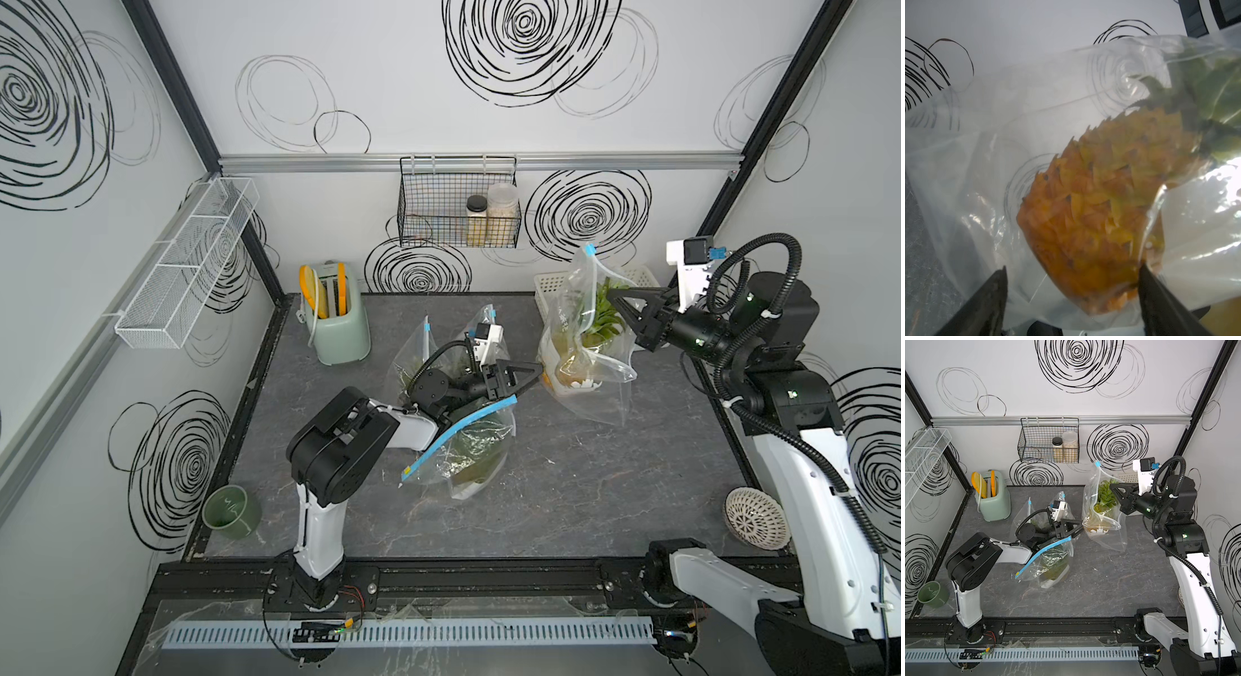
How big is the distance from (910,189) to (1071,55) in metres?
0.535

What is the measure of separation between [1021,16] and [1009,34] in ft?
0.188

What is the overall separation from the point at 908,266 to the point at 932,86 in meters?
0.413

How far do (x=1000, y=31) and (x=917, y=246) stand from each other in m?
0.530

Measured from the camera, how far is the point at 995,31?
51.4cm

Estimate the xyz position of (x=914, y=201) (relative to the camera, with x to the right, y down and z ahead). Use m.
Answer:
(-0.360, 0.071, 0.417)

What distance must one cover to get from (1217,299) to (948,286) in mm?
457

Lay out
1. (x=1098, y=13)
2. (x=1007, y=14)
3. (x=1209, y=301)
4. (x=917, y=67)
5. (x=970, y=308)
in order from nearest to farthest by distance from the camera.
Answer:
(x=970, y=308) → (x=1209, y=301) → (x=917, y=67) → (x=1007, y=14) → (x=1098, y=13)

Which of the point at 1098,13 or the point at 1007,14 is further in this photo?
the point at 1098,13

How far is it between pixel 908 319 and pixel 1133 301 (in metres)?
0.374

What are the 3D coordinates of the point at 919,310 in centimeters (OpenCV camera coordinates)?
(-25.1, 21.8, 29.9)

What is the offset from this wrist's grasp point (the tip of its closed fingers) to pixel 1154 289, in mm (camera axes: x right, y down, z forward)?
(34, -6, -19)

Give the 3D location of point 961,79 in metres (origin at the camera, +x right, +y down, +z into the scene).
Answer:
(-0.305, -0.228, 0.511)

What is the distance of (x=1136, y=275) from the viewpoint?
0.238 ft

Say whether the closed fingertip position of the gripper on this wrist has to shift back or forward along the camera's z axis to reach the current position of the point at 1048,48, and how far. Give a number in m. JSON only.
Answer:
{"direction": "forward", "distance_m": 0.463}

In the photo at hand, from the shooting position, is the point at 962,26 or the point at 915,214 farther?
the point at 962,26

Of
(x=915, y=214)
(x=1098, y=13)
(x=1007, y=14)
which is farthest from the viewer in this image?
(x=1098, y=13)

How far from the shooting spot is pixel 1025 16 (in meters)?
0.527

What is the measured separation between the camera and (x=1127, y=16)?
601mm

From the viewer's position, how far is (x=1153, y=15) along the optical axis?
62.3 cm

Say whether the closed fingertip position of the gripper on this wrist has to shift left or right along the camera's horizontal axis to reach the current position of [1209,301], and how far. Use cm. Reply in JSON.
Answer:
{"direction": "right", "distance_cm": 8.7}

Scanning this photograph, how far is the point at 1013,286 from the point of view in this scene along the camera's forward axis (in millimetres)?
206

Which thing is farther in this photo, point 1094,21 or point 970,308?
point 1094,21

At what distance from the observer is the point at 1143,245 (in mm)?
77

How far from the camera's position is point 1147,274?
8.3cm

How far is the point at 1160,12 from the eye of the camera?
0.629 m

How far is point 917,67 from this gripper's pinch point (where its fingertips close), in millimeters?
630
